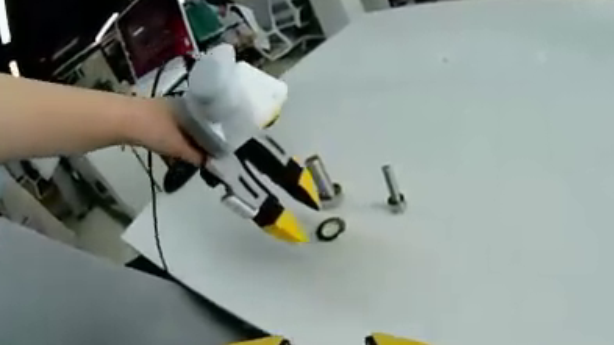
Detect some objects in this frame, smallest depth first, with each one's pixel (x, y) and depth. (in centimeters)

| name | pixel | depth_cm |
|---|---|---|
| metal bolt | [396, 200] | 35.1 |
| black metal ring | [328, 230] | 38.4 |
| metal bolt | [328, 192] | 40.6 |
| white desk | [172, 74] | 73.0 |

